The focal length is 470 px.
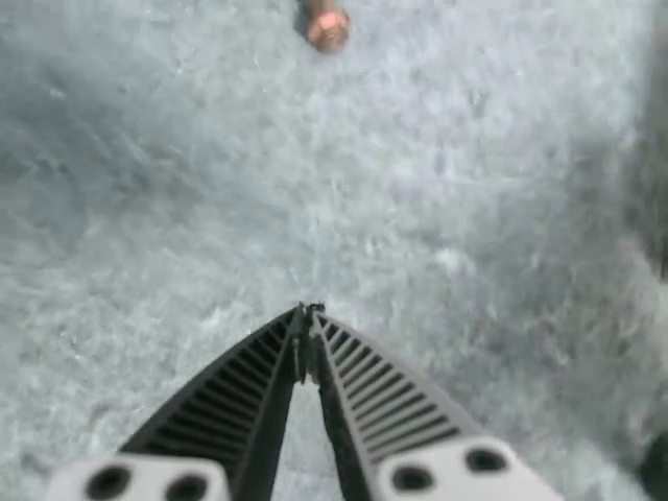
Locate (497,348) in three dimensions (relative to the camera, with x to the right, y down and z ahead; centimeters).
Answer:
(7.4, 4.5, 21.5)

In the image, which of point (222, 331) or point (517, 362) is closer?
point (222, 331)

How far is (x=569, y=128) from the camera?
23.6 cm

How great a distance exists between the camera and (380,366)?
0.328ft

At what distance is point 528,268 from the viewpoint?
22.3 centimetres

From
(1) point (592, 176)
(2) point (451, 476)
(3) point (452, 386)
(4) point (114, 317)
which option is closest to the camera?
(2) point (451, 476)

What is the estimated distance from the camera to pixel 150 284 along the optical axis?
19.1 centimetres

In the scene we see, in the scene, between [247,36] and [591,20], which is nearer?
[247,36]

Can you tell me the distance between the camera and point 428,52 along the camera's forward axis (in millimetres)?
227

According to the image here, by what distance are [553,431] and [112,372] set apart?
19.2 centimetres

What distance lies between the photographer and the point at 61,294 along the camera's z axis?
18.4 cm

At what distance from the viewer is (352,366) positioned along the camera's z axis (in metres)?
0.103

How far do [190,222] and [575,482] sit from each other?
207mm

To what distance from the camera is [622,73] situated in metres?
0.247

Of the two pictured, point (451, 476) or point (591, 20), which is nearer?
point (451, 476)

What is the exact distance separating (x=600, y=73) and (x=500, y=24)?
0.059 meters

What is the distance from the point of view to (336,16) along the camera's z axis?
20.2 cm

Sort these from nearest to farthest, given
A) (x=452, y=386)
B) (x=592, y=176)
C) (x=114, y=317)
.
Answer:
(x=114, y=317), (x=452, y=386), (x=592, y=176)

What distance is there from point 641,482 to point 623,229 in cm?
12.1

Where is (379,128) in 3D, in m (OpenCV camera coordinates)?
(0.020, -0.055, 0.217)

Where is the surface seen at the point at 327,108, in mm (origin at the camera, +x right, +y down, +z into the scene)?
(-4, -63, 214)

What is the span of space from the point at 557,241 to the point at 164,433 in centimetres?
20.1
